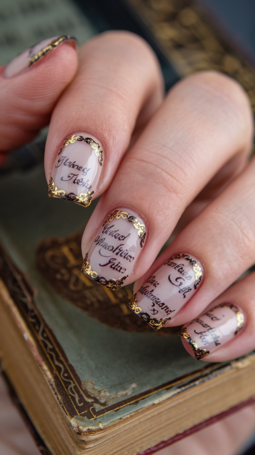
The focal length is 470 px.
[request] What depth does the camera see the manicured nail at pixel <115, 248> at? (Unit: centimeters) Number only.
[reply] 8.4
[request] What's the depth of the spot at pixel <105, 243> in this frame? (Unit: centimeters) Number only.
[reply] 8.4
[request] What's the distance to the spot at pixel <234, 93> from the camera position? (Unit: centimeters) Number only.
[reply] 11.1
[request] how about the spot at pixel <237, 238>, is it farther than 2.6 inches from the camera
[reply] yes
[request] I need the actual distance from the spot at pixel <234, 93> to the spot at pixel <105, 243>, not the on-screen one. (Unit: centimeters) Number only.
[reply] 5.3
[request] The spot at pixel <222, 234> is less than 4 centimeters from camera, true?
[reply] no
